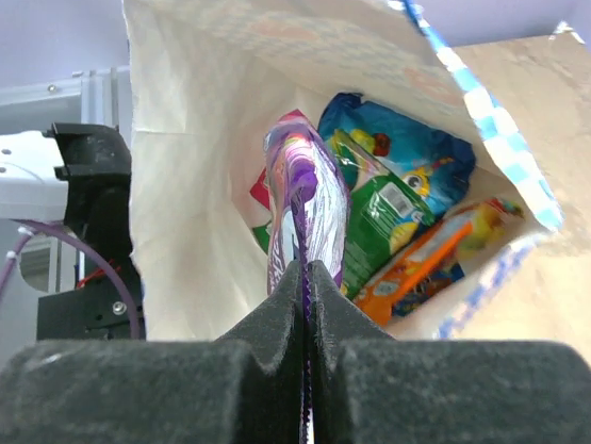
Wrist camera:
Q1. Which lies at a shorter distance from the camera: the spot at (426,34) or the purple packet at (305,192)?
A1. the purple packet at (305,192)

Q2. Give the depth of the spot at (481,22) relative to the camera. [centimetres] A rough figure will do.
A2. 71 centimetres or so.

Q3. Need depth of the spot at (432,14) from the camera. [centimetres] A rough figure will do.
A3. I'd say 67 centimetres.

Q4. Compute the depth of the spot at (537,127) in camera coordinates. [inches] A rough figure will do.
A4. The depth is 23 inches.

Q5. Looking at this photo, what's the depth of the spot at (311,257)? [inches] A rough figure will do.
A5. Estimated at 6 inches.

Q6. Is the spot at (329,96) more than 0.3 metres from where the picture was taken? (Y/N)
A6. Y

